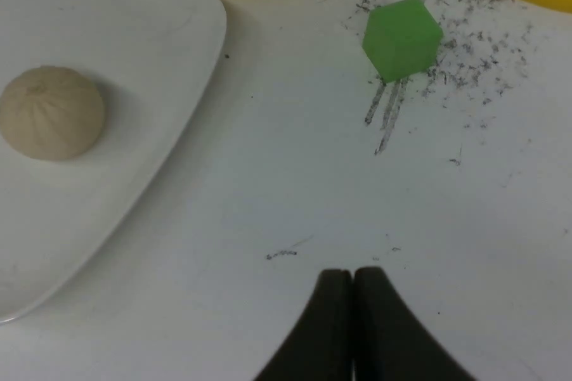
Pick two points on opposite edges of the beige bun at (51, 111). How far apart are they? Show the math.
True span: about 4.9 cm
Edge pixels: (51, 66), (51, 161)
Span in pixels = 161 - 66 = 95 px
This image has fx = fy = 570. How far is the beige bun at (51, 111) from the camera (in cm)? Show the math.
Distance = focal length * true span / span in pixels = 570 * 4.9 / 95 = 29.4 cm
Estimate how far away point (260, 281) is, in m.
0.30
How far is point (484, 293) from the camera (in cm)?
30.4
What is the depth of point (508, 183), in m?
0.34
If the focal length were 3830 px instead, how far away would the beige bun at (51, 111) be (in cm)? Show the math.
Distance = focal length * true span / span in pixels = 3830 * 4.9 / 95 = 197.5 cm
